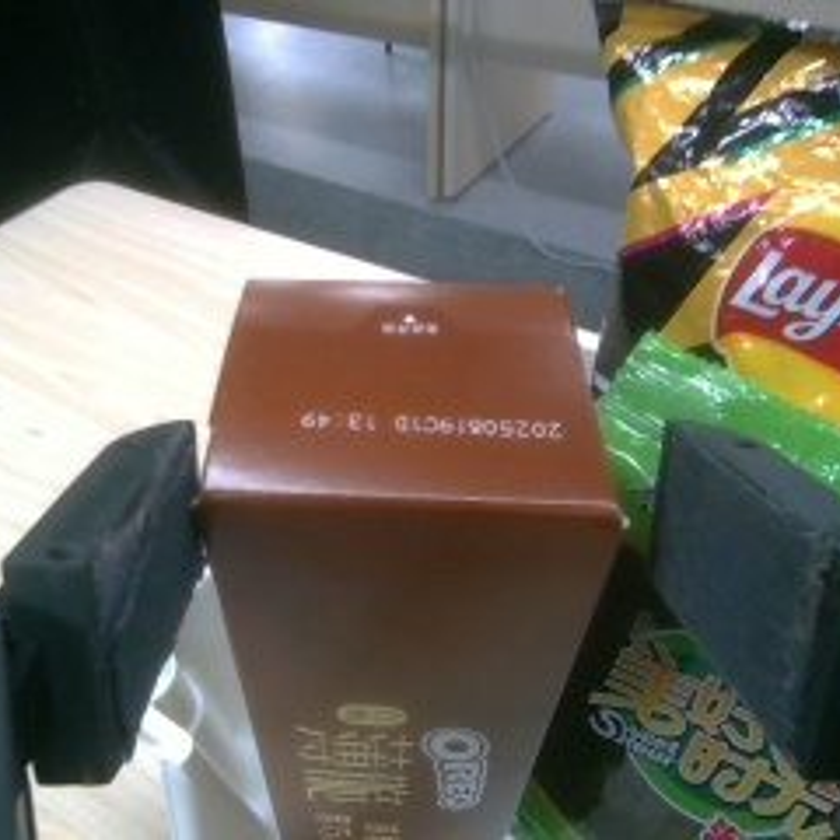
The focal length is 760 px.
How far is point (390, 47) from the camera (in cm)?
249.5
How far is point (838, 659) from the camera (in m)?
0.070
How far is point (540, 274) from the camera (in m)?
1.563
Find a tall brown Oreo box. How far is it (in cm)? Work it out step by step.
Pixel: (414, 519)
Edge pixels: (211, 561), (610, 561)
Size in the image = 610 - 211 = 399 px
Real size ≈ 4.5 cm
Distance = focal length * real size / size in the image = 760 * 4.5 / 399 = 8.6 cm
